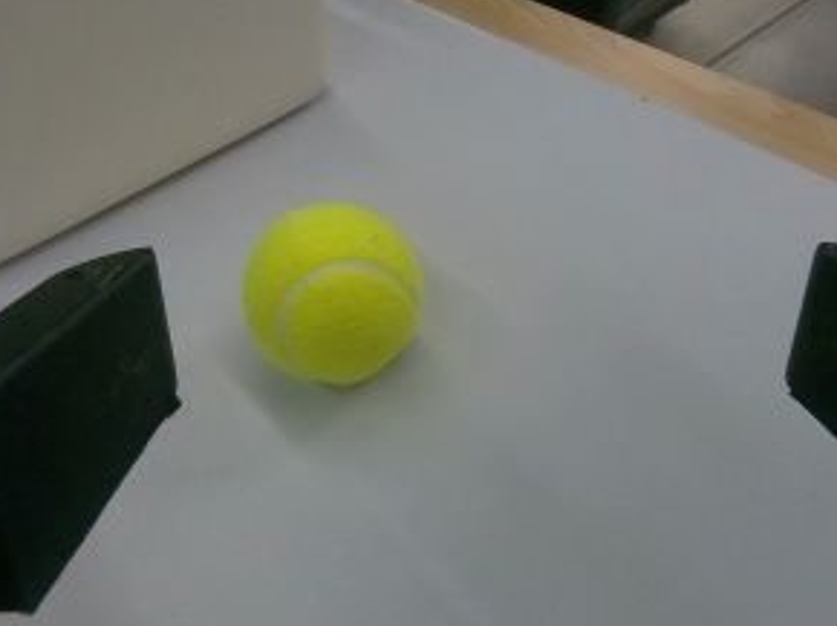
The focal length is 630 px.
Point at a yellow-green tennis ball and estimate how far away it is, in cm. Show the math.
Position in the image: (330, 298)
Edge pixels: (243, 292), (422, 292)
Apparent size = 422 - 243 = 179 px
Physical size: about 6.3 cm
Depth = focal length * physical size / apparent size = 630 * 6.3 / 179 = 22.2 cm
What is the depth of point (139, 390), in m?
0.081
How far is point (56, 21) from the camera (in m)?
0.245
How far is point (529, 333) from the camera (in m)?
0.267
